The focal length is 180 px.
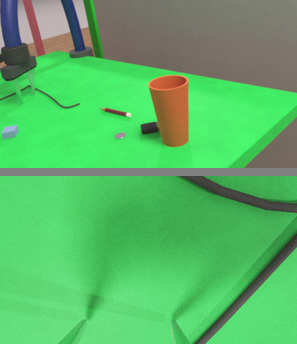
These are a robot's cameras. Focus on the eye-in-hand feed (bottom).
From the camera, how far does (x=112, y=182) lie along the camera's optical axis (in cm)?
9.3

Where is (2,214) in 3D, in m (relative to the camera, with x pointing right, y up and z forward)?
(-0.077, 0.024, 0.097)

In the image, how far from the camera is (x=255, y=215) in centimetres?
9.8

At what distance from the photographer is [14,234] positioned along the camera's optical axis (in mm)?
100

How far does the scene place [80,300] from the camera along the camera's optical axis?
11.1 centimetres

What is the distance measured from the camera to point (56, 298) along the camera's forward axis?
111mm

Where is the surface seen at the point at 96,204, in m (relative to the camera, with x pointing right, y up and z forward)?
(-0.027, 0.029, 0.096)

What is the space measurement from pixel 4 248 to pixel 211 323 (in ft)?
0.43

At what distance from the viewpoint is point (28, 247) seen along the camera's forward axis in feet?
0.33

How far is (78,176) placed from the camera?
92 mm

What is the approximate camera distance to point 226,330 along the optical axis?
11.8 centimetres

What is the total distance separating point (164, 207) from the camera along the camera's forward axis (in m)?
0.10

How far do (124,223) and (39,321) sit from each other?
0.08 metres

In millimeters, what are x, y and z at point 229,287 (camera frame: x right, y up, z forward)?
(49, -17, 110)
